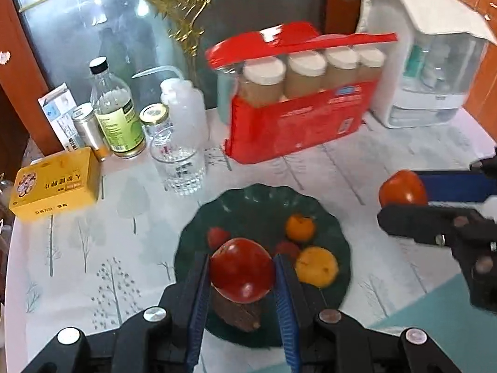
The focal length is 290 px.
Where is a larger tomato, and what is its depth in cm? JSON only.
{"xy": [242, 271], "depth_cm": 11.0}
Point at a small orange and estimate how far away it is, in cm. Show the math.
Location: (299, 227)
Edges: (285, 224), (314, 234)
Span in the image = √((314 − 285)² + (234 − 224)²) = 31 px
Physical span ≈ 4.4 cm
Depth = focal length × physical span / span in the image = 290 × 4.4 / 31 = 41.2 cm
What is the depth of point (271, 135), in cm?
44.5
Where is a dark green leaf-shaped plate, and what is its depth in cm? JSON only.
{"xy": [255, 212], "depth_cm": 43.6}
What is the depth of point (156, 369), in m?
0.06
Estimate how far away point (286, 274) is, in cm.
10.2
